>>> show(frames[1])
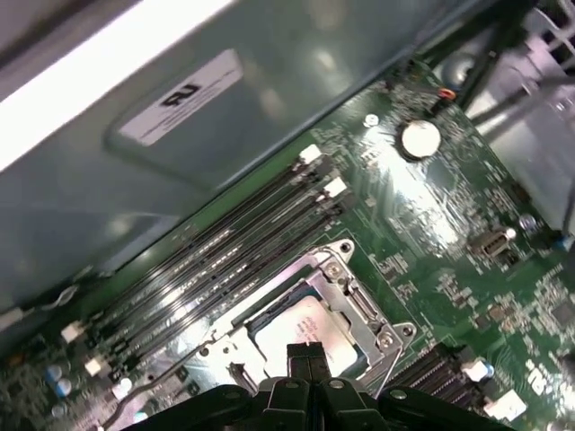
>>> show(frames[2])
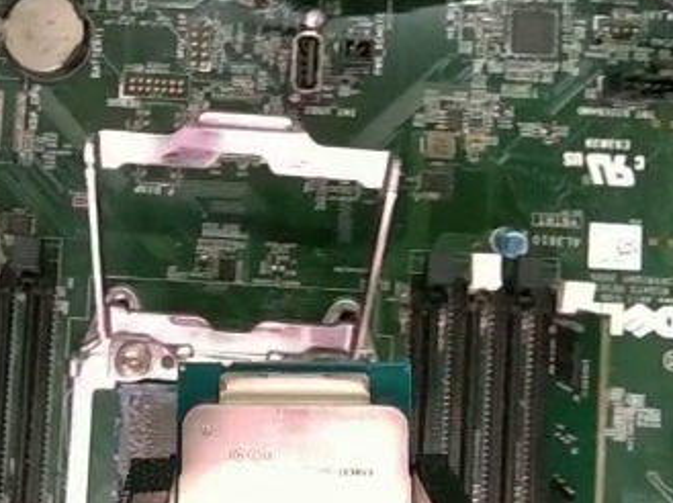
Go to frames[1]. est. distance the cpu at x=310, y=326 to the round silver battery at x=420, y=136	4.5 inches
